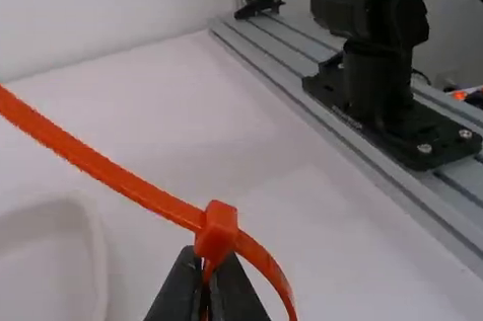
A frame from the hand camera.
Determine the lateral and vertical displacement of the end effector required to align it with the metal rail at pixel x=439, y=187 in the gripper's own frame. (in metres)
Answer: right: 0.184 metres / down: 0.112 metres
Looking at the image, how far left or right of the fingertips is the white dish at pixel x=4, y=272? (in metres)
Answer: left: 0.178 metres
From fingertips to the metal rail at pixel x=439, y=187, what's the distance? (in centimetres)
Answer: 28.3 centimetres
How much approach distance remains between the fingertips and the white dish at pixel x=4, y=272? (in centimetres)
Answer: 18.3 centimetres
